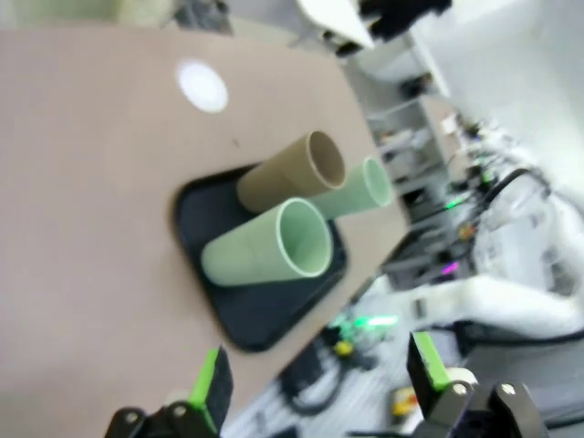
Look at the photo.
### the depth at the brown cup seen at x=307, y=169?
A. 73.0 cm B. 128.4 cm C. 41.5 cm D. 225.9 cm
C

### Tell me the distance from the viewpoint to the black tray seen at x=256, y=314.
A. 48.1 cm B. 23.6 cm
A

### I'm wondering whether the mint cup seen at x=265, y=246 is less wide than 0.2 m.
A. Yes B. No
A

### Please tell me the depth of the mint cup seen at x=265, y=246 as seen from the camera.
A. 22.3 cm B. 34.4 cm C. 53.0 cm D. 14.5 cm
B

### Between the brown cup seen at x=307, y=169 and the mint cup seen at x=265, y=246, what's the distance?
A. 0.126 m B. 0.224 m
A

